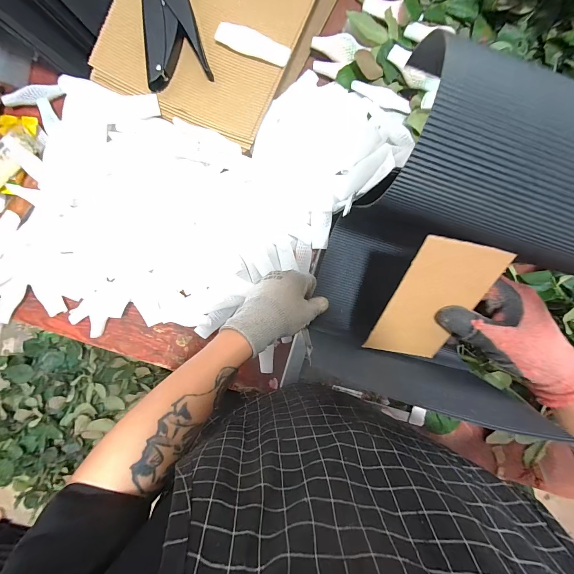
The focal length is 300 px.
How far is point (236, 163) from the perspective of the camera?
1.210 ft

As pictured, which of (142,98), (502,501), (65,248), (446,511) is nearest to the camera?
(446,511)

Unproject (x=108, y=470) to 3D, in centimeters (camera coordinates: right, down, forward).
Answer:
(-15.0, 15.5, 25.0)

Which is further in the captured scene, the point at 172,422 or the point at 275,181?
the point at 275,181

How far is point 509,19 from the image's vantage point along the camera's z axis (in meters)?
0.412

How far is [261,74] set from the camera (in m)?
0.352

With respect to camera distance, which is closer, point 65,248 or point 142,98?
point 142,98

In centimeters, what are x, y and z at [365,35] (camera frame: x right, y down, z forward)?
(10.7, -34.4, 40.7)

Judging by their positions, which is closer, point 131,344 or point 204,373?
point 204,373

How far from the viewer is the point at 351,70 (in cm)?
40.3

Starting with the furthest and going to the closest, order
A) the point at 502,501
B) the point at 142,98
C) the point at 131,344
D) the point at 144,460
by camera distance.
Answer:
the point at 131,344 > the point at 142,98 > the point at 144,460 > the point at 502,501

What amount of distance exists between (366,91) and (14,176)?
48.2 centimetres

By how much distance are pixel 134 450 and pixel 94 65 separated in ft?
1.402

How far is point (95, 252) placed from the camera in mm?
405

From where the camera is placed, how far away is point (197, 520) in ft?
0.507

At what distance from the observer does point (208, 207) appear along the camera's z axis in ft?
1.293

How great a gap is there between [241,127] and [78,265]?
289 mm

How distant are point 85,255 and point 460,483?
0.479m

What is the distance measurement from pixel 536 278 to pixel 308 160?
33.4cm

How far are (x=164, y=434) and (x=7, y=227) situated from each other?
366mm

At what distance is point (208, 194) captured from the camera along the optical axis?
386 millimetres

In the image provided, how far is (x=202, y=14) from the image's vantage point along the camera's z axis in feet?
1.195

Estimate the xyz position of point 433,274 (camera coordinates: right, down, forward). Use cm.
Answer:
(12.6, -1.1, 25.5)
